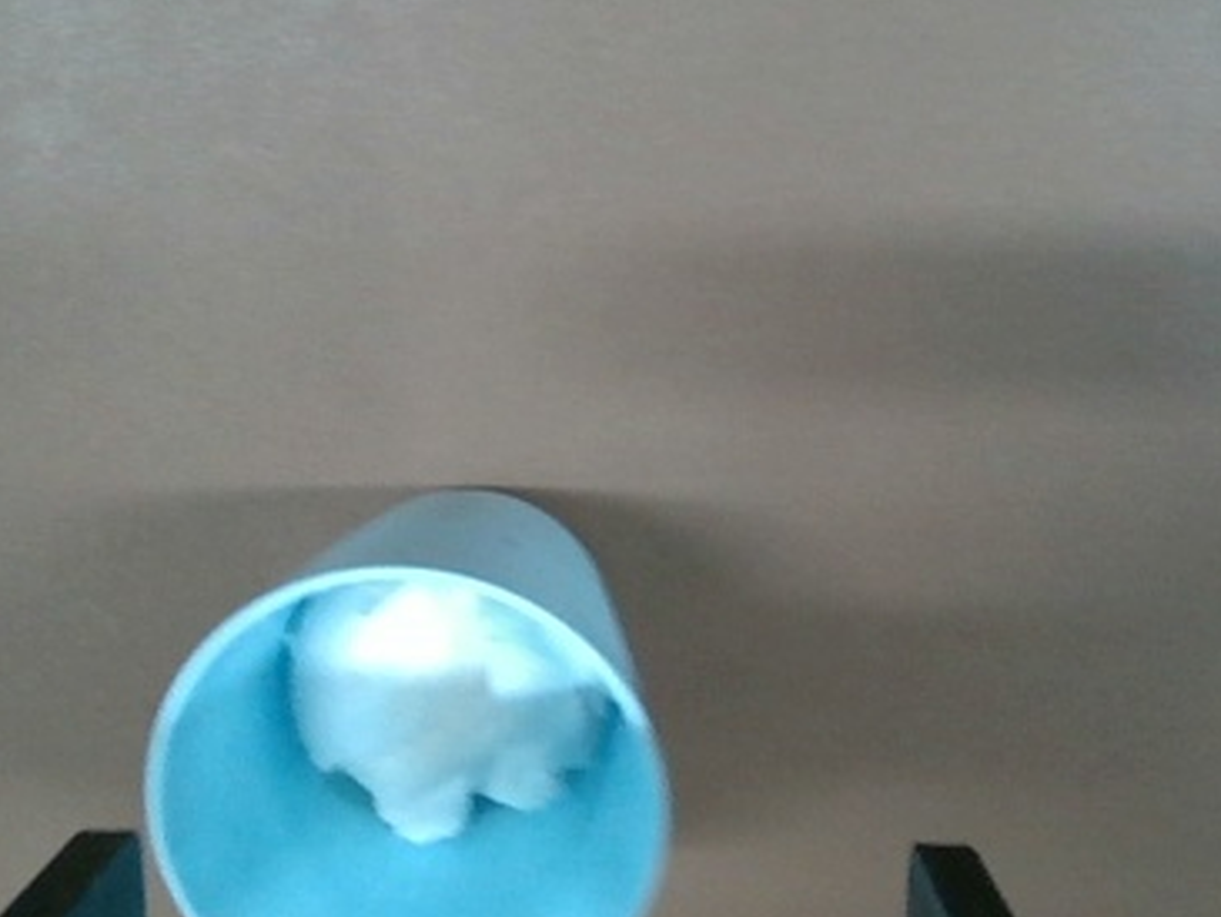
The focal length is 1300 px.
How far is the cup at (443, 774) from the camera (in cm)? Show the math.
Real span ≈ 7.8 cm
Edges: (186, 912), (635, 673)
Span in pixels = √((635 − 186)² + (912 − 673)²) = 509 px
Distance from the camera = focal length × real span / span in pixels = 1300 × 7.8 / 509 = 19.9 cm
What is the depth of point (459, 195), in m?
0.25
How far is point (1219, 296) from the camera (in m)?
0.26
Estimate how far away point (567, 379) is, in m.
0.26
